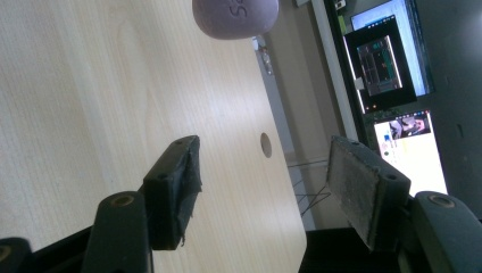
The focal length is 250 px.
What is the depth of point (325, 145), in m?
1.791
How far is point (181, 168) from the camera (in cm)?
7.9
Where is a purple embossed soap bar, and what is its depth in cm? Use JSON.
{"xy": [230, 19], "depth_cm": 14.1}
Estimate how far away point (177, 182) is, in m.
0.075
